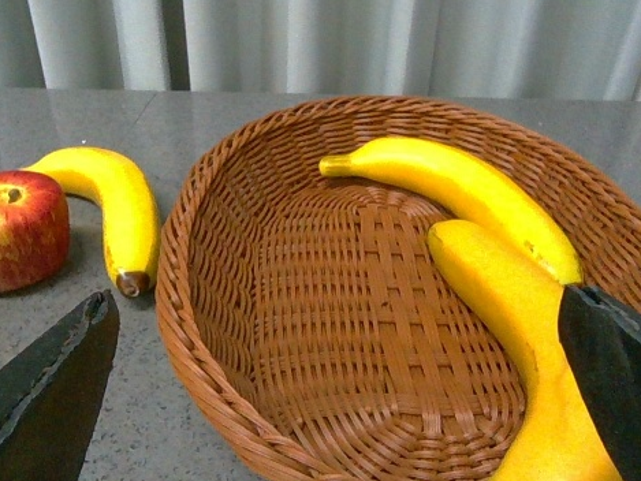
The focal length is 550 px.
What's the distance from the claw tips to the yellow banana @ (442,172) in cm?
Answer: 30.0
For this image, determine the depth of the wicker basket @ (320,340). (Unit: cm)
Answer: 28.5
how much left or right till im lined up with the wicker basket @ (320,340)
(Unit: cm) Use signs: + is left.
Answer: -1.4
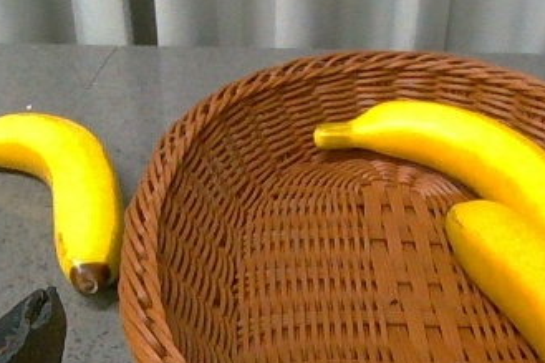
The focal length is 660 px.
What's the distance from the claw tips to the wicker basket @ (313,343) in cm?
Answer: 19.9
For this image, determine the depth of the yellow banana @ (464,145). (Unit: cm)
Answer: 38.0
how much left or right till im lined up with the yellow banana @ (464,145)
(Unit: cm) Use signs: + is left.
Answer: -11.0
